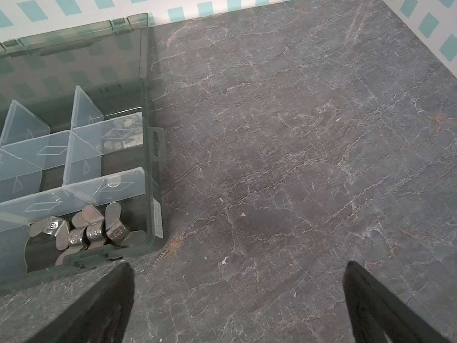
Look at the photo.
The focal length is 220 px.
**Question:** The gripper needs to line up with the dark grey plastic organiser case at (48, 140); what side-to-side move does that take, in cm? Round it. Format: JSON Use signs: + is right.
**Answer:** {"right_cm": -20}

**Question:** What's the z-distance of the dark grey plastic organiser case from the camera, in cm? Round it. Format: JSON
**Answer:** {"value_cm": 23}

